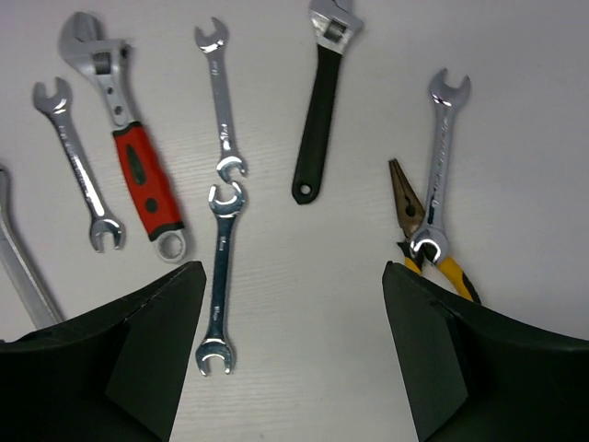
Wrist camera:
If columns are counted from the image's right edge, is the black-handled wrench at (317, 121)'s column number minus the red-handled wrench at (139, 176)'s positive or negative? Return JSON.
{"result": "negative"}

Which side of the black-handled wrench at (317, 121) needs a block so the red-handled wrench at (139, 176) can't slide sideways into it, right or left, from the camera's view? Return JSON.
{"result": "left"}

